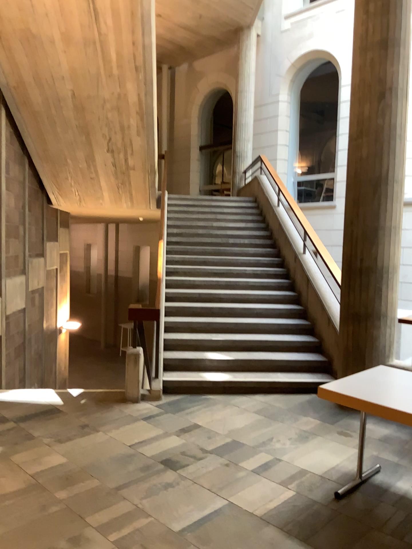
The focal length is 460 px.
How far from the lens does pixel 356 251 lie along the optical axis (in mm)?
4461

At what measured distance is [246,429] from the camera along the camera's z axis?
3.92m

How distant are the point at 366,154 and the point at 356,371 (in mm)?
2140

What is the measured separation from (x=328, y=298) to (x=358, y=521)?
2.36 meters

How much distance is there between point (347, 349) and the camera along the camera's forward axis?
181 inches

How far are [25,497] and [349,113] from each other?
426cm

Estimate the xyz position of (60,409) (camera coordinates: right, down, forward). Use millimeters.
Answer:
(-1357, 1321, 4258)

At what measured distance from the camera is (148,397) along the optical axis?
15.4ft

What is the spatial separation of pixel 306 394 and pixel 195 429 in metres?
1.49

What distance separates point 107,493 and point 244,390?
2311 mm

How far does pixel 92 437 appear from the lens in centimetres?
366

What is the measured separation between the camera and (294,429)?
395 cm

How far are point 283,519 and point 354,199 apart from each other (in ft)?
9.78

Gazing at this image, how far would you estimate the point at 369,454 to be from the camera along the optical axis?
11.4 feet

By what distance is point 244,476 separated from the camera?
123 inches

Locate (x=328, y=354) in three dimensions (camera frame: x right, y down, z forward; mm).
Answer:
(1310, 908, 4840)

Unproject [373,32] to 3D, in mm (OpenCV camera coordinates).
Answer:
(1584, -2226, 4285)

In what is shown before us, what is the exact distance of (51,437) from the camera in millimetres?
3650

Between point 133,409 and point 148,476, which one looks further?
point 133,409
